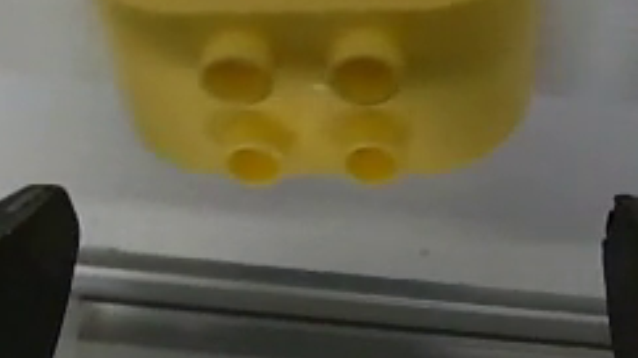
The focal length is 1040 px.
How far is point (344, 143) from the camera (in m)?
0.140
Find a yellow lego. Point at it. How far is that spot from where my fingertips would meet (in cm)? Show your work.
Where the fingertips would meet: at (324, 215), depth ≈ 14.9 cm
Yellow lego: at (328, 48), depth ≈ 13.1 cm
Forward = object depth - fingertip depth = 13.1 - 14.9 = -1.8 cm
Right of the fingertips ≈ 0.1 cm
Down from the fingertips ≈ -2.3 cm
Straight-line distance = sqrt(forward^2 + right^2 + down^2) = sqrt((-1.8)^2 + 0.1^2 + (-2.3)^2) = 2.9 cm
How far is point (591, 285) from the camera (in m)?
0.198
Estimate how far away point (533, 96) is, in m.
0.161
